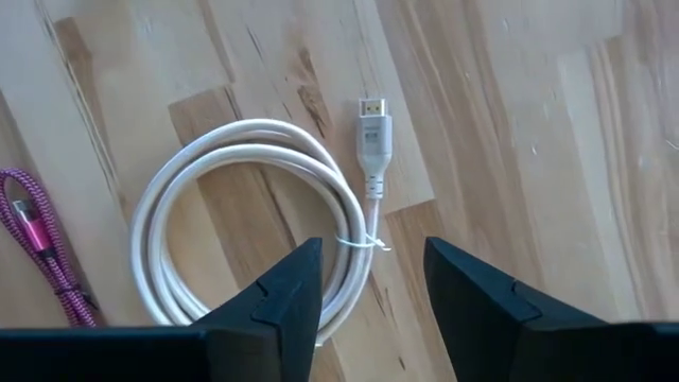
How far away does the spot at pixel 344,154 sit from the point where this was shot? Tell me briefly.
Answer:
About 20.4cm from the camera.
Find the real distance, not the image one, between the spot at pixel 18,191 and the spot at pixel 349,249. Tell me briefly.
Answer:
approx 20.4cm
How much distance separates the camera from the spot at pixel 602,126? Answer in a sentence.
Answer:
That's 20.1cm.
Give the depth of the spot at pixel 18,191 relative to the camera. Tell me briefly.
Answer:
Maybe 20.6cm.
What's the z-distance of the spot at pixel 349,249 from the camera? Answer in a sentence.
Answer:
The depth is 20.1cm.
In this picture, how far from the camera is the spot at pixel 115,163? Tell me briefly.
Answer:
Roughly 20.6cm from the viewpoint.
Along the viewing direction, how far away is the spot at pixel 416,323? Tell me briefly.
Answer:
Around 21.8cm.
how about the spot at pixel 428,80, is it farther than 9cm from the camera
(yes/no)
Answer:
yes
